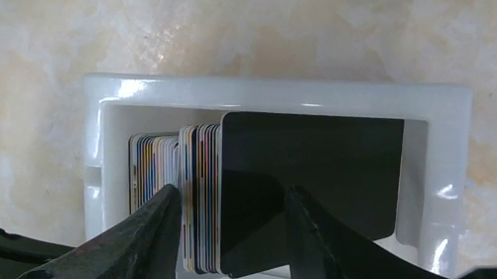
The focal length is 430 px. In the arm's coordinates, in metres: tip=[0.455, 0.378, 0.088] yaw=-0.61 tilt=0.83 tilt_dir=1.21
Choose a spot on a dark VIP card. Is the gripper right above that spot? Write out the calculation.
Dark VIP card: at (328, 154)
Where the gripper would land: (234, 192)
Gap right in the image ≈ 0.031 m
Gap up in the image ≈ 0.012 m
Image right, in the arm's axes = (cos(yaw), sin(yaw)) = (cos(-0.61), sin(-0.61)) = (0.820, -0.573)
Image up, in the arm's axes = (-sin(yaw), cos(yaw)) = (0.573, 0.820)
Move = gap right · image right + gap up · image up = 0.031 · (0.820, -0.573) + 0.012 · (0.573, 0.820) = (0.032, -0.008) m
Goal = tip + move = (0.455, 0.378) + (0.032, -0.008) = (0.487, 0.370) m
Distance to move = √(0.032² + (-0.008)²) = 0.033 m
Lined up (within 0.02 m)? 0.033 ≥ 0.02, so no
